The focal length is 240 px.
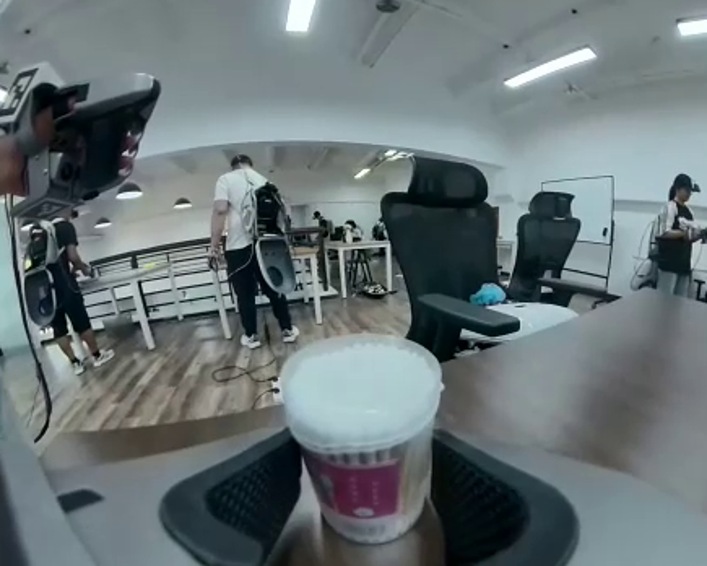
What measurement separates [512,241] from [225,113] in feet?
16.328

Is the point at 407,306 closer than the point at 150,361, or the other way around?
the point at 150,361

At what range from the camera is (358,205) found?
606.5cm

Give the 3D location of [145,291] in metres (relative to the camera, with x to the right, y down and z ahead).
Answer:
(-2.890, 0.048, 2.871)

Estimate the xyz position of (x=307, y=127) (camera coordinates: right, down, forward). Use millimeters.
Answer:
(-634, -2134, 3121)

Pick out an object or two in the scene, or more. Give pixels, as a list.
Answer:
- container (358, 443)

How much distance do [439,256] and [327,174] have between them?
574.9 centimetres

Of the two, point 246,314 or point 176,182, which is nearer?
point 246,314

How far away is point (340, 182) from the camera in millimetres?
5976

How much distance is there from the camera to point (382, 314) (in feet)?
8.865

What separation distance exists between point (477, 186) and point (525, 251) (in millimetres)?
890

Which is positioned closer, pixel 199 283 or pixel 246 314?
pixel 246 314

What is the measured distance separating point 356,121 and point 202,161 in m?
4.390

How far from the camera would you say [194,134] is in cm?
268.0

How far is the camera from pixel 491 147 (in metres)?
4.031

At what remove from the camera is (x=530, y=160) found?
3.687 metres

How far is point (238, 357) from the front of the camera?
1.844 m

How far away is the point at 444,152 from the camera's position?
3.798 meters
